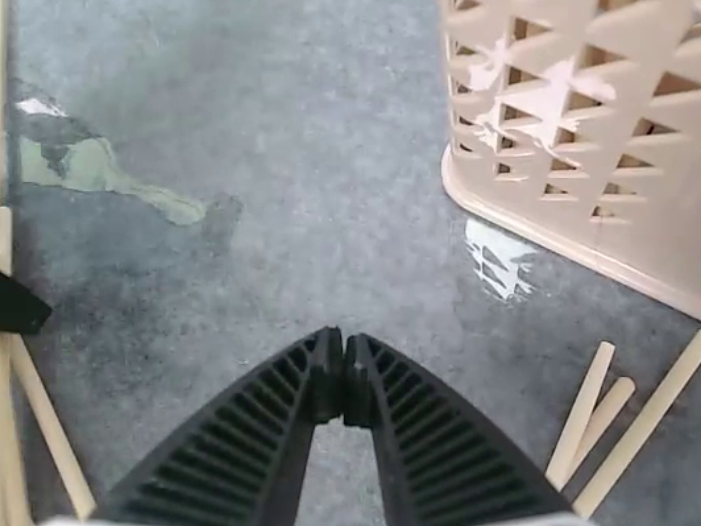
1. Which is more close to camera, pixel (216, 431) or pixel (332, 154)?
pixel (216, 431)
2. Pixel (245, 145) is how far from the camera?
roughly 24.8 cm
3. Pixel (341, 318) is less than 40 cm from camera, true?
yes
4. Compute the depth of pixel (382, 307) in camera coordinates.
roughly 21.3 cm
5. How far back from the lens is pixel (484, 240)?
roughly 21.5 cm
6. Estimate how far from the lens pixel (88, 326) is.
roughly 23.1 cm
